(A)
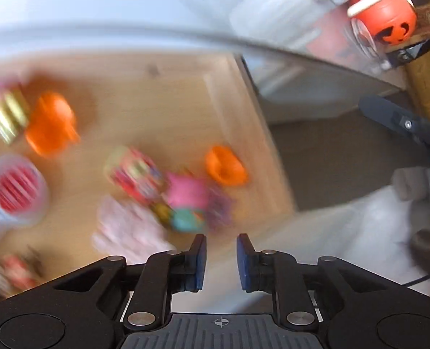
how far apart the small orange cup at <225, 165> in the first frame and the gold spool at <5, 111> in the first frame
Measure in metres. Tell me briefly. About 0.24 meters.
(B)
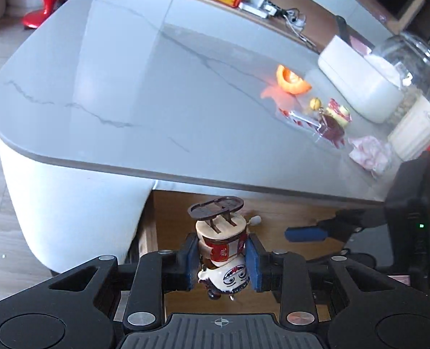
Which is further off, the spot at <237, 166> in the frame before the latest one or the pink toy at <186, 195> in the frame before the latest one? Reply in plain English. Probably the spot at <237, 166> in the frame before the latest one.
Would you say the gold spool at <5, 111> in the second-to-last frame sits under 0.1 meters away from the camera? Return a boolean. False
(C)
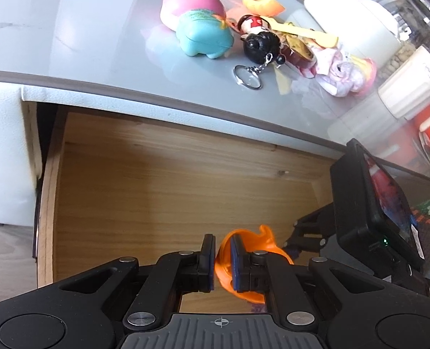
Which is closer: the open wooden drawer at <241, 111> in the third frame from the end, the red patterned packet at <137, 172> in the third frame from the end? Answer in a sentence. The red patterned packet is closer.
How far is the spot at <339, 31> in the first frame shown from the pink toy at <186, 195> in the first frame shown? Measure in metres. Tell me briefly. Just about 0.29 meters.
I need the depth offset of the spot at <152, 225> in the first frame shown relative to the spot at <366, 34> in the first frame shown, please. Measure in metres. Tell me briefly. Looks like -0.12 meters.
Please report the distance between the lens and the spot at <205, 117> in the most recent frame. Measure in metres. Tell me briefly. About 0.16 meters.
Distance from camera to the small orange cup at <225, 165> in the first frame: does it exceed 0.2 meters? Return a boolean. True
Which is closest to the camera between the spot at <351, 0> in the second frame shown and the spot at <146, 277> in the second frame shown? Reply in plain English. Going with the spot at <146, 277> in the second frame shown.
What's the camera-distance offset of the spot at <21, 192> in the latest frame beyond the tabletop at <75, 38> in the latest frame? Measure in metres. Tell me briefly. 0.07 meters behind.
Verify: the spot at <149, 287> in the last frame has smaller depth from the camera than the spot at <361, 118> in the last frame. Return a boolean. True
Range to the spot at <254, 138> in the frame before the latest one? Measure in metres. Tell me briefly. Looks like 0.26 meters.
